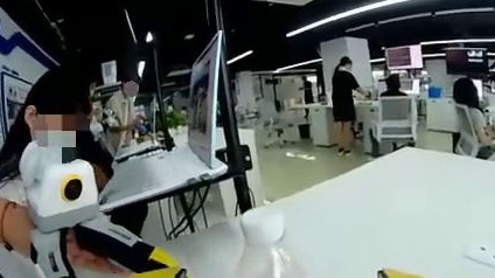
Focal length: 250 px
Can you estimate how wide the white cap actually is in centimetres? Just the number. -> 3.2
